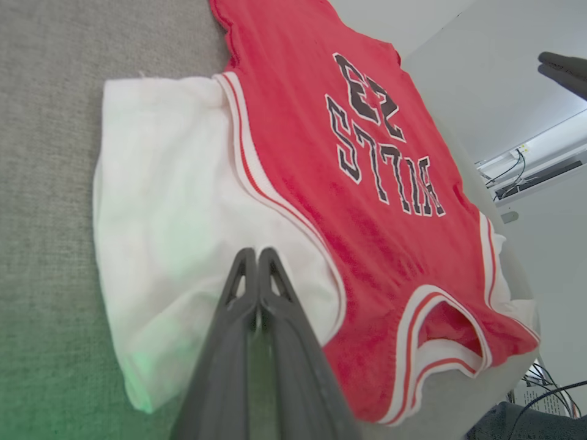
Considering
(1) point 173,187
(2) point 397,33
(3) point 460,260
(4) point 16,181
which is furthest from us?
(2) point 397,33

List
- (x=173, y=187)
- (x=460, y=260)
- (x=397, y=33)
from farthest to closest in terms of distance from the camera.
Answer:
(x=397, y=33) → (x=460, y=260) → (x=173, y=187)

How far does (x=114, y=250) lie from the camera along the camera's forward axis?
9.4 cm

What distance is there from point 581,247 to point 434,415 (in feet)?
5.148

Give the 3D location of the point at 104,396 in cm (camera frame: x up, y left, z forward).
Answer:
(-5.4, 5.7, 8.4)

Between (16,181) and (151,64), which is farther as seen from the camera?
(151,64)

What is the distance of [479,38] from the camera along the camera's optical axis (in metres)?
0.756

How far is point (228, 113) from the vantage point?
0.478 feet

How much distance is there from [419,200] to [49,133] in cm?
26.8

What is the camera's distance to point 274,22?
20.4 cm

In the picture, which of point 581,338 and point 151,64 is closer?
point 151,64

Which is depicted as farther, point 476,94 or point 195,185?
point 476,94

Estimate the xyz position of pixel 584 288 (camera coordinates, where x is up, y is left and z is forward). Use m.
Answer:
(-0.281, -1.189, 1.307)

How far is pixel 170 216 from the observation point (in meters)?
0.112

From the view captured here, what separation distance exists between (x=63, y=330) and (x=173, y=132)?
0.268 ft

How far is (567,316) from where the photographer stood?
4.394 feet

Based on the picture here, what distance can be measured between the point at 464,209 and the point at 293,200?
269 millimetres

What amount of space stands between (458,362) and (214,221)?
0.733 ft

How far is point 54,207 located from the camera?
0.087 metres

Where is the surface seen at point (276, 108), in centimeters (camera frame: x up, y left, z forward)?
(6.5, 1.0, 17.3)

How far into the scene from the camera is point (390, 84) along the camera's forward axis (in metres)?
0.339

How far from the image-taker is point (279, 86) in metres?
0.180

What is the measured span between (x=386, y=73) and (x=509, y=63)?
2.553ft
